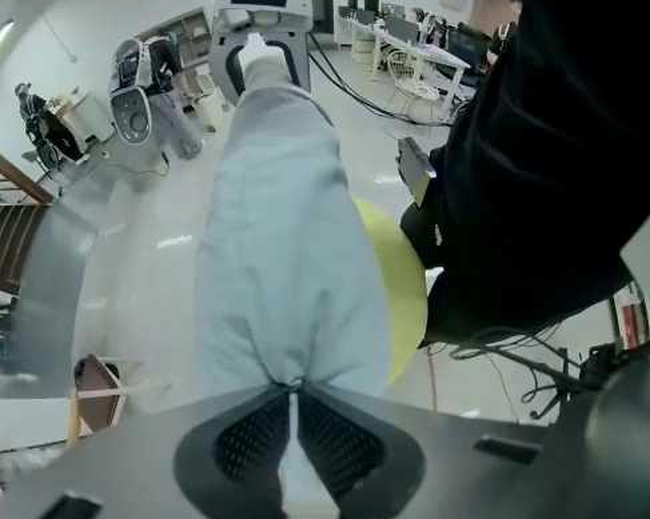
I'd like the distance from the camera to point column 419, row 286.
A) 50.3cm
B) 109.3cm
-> A)
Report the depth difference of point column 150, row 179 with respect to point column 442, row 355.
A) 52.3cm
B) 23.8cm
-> A)
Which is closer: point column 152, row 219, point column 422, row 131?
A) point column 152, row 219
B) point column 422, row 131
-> A)
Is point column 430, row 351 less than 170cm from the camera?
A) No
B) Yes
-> B)
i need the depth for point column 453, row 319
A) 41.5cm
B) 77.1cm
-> A)
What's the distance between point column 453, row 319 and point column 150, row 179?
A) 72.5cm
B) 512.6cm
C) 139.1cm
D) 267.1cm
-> D)
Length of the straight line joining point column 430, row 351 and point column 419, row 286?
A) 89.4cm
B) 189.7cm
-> A)
